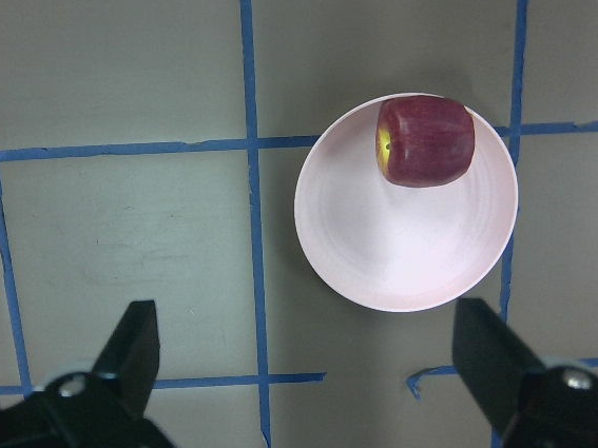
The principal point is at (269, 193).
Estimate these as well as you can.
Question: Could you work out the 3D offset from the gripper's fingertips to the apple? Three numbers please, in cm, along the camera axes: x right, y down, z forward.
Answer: [10.8, -8.0, 21.8]

